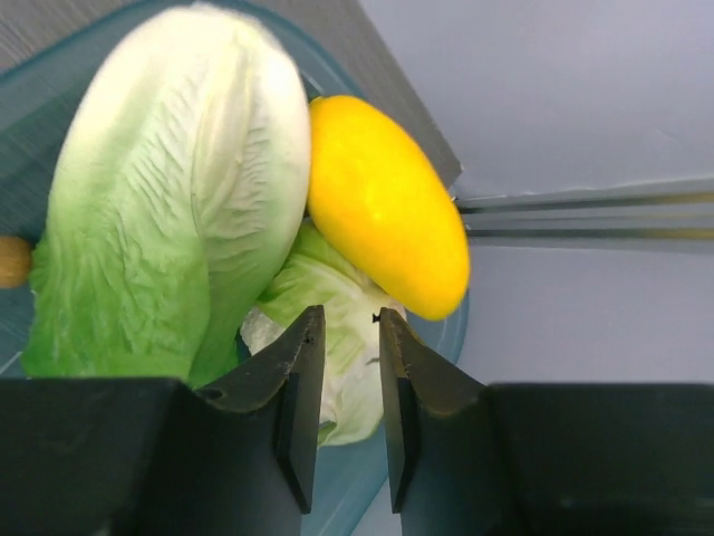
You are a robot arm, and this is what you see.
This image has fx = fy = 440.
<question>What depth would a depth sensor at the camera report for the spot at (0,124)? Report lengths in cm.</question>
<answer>roughly 21.1 cm</answer>
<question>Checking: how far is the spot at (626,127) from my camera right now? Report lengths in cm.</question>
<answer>roughly 25.7 cm</answer>
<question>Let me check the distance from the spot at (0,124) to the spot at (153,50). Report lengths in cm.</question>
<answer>roughly 12.2 cm</answer>
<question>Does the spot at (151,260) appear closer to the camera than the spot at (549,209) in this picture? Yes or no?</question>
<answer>yes</answer>
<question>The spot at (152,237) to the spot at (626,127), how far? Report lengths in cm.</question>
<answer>roughly 26.4 cm</answer>
